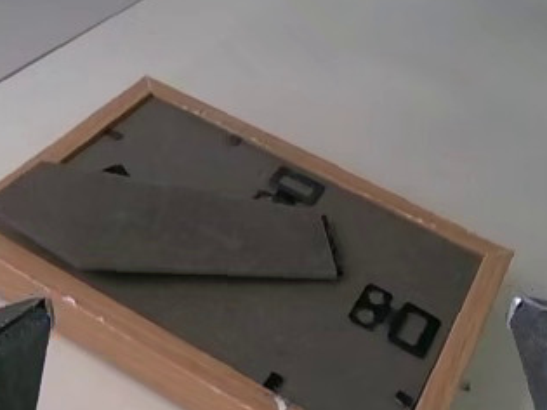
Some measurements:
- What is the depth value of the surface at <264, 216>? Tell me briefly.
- The camera is 9.5 in from the surface at <264, 216>.
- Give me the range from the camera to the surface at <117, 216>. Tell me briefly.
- The depth is 8.9 in.
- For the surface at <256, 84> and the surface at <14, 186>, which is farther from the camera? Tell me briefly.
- The surface at <256, 84> is farther.
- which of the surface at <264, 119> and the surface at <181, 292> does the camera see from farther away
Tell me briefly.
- The surface at <264, 119> is further away.
